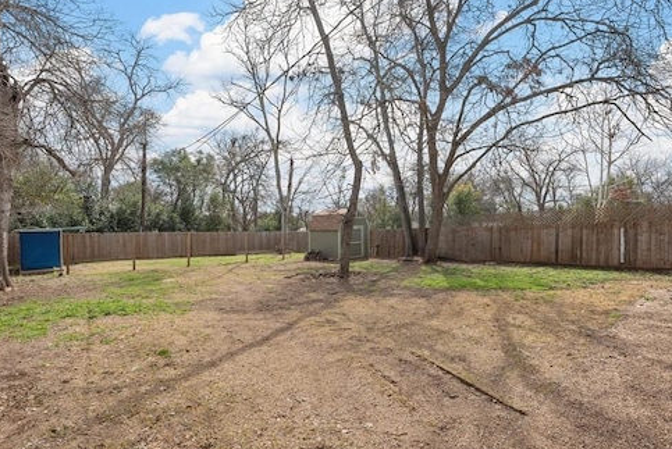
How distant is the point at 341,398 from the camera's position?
355 cm

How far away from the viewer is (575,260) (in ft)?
46.2

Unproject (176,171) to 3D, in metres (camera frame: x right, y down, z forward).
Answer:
(-9.52, -3.18, 30.18)

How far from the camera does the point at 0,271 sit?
33.5ft

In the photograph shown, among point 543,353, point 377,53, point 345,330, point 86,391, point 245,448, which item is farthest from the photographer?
point 377,53

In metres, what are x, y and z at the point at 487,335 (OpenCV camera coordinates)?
(1.67, 1.22, 5.33)

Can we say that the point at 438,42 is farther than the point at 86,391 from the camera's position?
Yes

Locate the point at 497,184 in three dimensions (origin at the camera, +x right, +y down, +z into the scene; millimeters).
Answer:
(10028, -2507, 30055)

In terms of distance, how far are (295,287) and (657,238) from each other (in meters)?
9.38

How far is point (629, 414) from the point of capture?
3.07 m

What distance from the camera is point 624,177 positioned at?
2741cm

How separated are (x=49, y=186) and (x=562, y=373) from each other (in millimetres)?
15051

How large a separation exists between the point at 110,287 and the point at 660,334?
31.9ft

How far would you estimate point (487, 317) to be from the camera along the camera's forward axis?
6285 mm

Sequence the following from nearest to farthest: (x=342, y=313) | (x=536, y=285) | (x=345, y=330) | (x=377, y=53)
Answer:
(x=345, y=330), (x=342, y=313), (x=536, y=285), (x=377, y=53)

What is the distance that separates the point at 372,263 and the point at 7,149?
10996mm

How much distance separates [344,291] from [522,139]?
7715mm

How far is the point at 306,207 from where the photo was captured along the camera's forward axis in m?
37.1

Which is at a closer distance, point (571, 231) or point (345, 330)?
point (345, 330)

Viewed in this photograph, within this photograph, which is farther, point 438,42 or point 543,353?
point 438,42

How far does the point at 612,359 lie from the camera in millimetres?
4290

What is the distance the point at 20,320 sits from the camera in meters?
6.64

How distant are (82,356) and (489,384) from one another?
368cm
